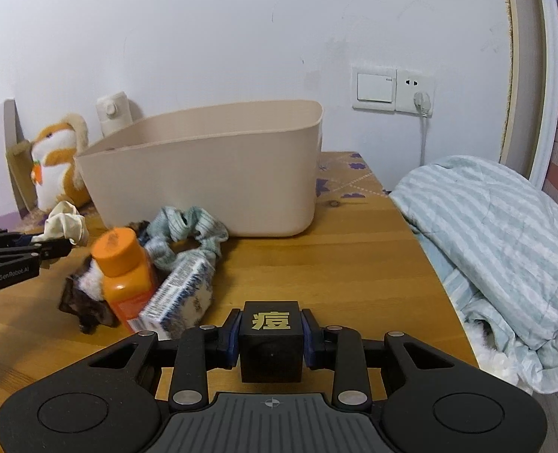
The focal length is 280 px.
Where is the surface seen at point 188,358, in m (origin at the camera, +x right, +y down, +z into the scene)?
(-0.026, 0.038, 0.071)

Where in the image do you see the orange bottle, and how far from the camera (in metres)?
(124, 274), 0.172 metres

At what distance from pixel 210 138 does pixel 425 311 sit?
0.752 feet

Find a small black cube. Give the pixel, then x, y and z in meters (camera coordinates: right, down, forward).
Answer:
(272, 345), at (-0.003, 0.049, 0.108)

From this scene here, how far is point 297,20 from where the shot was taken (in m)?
0.396

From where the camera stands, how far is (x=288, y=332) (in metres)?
0.109

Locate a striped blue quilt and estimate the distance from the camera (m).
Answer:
[498,244], 0.258 m

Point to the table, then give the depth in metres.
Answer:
(330, 270), 0.253 metres

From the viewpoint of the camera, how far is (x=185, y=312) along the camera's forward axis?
7.06 inches

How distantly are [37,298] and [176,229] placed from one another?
0.213 meters

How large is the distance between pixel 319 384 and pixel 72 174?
0.460 m

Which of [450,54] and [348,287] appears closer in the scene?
[348,287]

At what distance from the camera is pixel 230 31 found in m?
0.408

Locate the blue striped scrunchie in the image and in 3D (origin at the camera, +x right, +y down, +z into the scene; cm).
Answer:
(187, 229), at (-8.1, 0.2, 24.0)

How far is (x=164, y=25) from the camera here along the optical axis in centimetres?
38.9

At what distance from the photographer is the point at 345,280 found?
0.240 meters

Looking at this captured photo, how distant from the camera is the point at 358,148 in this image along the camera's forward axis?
1.740 feet

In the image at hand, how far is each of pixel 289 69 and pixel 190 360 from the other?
500 mm

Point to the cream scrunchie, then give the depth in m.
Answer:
(66, 223), 0.213 m

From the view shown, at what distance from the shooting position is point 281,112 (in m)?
0.393

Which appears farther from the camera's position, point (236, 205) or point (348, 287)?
point (236, 205)

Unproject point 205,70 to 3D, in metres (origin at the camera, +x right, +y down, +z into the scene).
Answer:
(-0.132, -0.290, 0.448)
